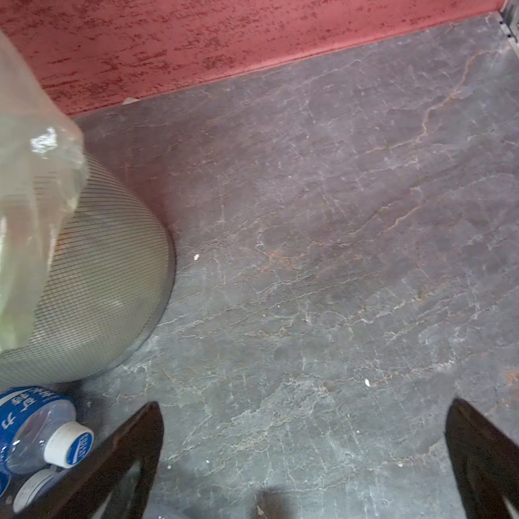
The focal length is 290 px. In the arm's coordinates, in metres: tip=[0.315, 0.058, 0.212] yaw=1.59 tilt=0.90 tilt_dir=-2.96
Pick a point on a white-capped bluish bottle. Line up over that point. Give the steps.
White-capped bluish bottle: pixel (24, 433)
Going straight down, the gripper lands at: (338, 399)
Error right in the image ≈ -0.270 m
Error up in the image ≈ -0.024 m
Image right, in the arm's axes = (cos(yaw), sin(yaw)) = (cos(1.59), sin(1.59)) = (-0.019, 1.000)
Image up, in the arm's axes = (-sin(yaw), cos(yaw)) = (-1.000, -0.019)
Move = error right × image right + error up × image up = -0.270 × (-0.019, 1.000) + (-0.024) × (-1.000, -0.019) = (0.029, -0.270) m
Target = tip + move = (0.315, 0.058) + (0.029, -0.270) = (0.344, -0.212) m
Distance to move = √(0.029² + (-0.270)²) = 0.272 m
Lined up before moving (within 0.02 m)? 0.272 ≥ 0.02, so no
